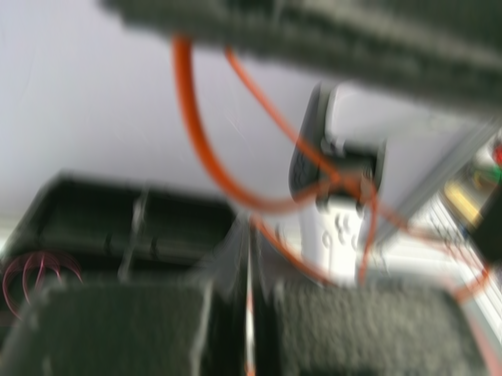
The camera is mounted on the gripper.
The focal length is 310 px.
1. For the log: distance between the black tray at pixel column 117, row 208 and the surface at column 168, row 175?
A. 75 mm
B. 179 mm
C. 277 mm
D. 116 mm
D
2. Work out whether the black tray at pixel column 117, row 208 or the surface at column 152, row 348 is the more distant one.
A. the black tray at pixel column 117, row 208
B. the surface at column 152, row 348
A
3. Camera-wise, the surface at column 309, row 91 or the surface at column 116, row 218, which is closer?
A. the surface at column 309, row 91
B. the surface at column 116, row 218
A
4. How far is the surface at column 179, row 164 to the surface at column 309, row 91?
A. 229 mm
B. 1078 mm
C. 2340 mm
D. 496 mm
A
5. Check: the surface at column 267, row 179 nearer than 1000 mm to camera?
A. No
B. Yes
B
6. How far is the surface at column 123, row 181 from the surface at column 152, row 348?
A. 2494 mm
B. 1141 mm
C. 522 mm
C
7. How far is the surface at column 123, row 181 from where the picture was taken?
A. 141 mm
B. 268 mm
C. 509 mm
C
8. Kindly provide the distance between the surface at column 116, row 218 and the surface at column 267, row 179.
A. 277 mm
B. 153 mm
A
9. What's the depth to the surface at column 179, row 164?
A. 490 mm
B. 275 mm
A
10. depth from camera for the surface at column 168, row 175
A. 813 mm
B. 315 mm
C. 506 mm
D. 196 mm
C
